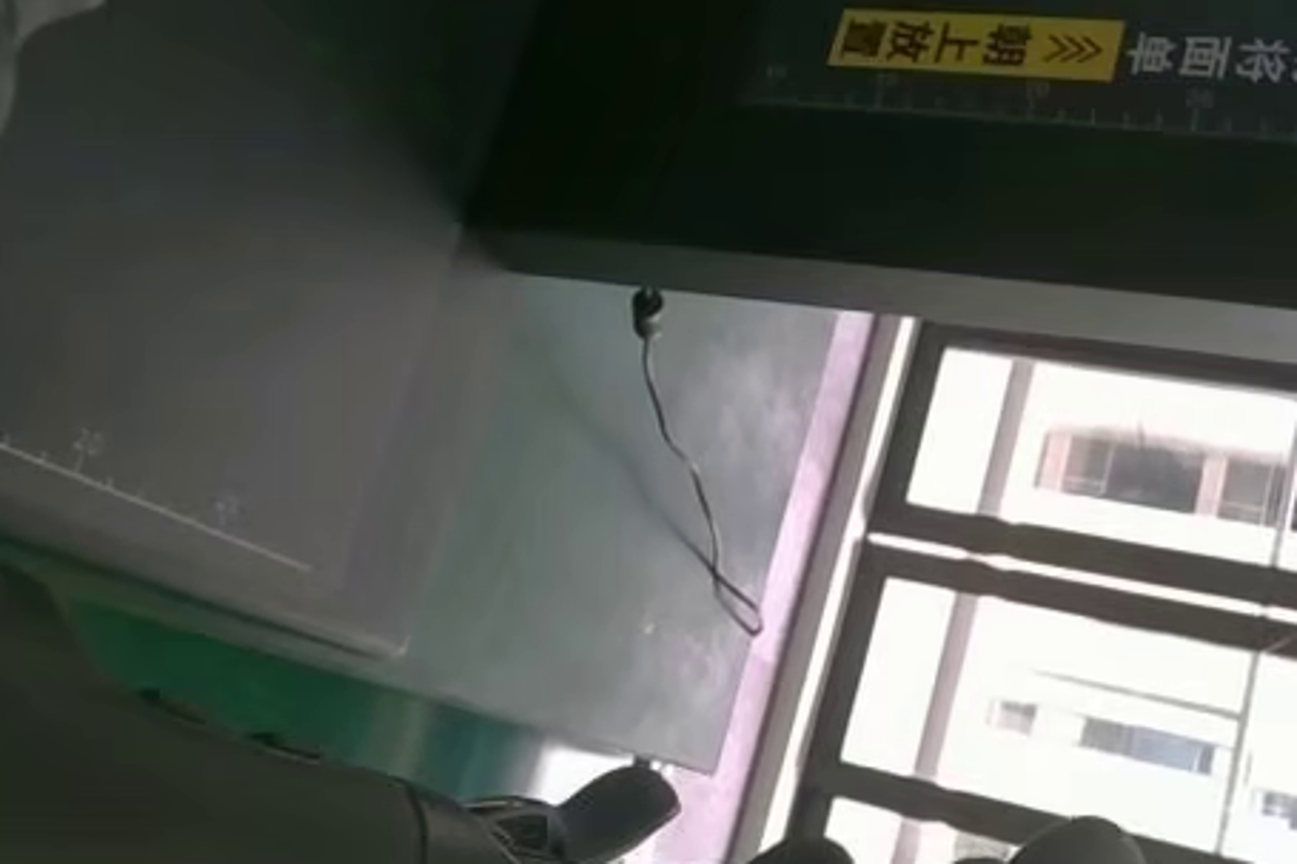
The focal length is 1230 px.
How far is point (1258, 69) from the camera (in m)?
0.175
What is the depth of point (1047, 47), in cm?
18.8
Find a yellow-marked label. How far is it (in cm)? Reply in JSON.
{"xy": [933, 41], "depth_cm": 19.6}
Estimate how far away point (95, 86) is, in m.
0.153
